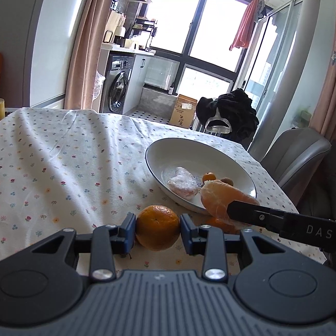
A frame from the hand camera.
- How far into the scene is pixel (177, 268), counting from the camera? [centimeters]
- It's roughly 19.8 centimeters from the lens.
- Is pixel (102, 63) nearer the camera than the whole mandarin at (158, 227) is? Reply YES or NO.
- NO
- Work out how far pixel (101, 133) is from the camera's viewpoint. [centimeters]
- It's about 38.4 centimeters away.
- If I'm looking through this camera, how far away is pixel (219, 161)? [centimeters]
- Approximately 39.3 centimeters.
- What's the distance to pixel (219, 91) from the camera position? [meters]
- It's roughly 2.656 meters from the lens.
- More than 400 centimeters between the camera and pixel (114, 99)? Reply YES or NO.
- NO
